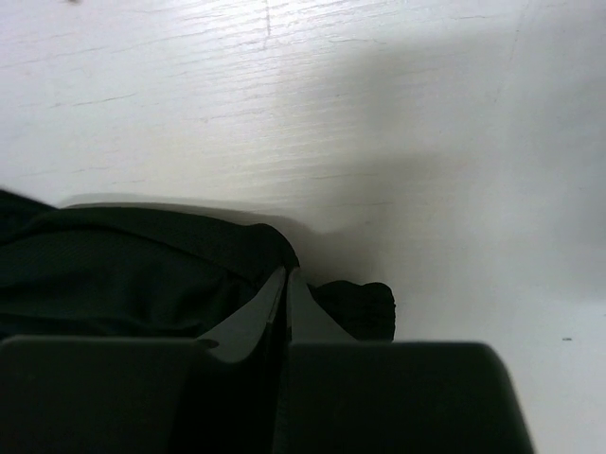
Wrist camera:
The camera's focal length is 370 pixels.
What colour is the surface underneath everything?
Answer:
The surface is a whitish colour with faint grain lines.
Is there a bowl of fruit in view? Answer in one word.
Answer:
No
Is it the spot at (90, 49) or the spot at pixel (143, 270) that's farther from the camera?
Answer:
The spot at pixel (143, 270).
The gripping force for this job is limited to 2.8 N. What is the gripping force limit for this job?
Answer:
2.8 N
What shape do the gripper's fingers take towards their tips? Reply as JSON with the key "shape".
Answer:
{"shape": "tapered"}
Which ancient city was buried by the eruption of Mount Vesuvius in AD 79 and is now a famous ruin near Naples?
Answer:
The city was Pompeii.
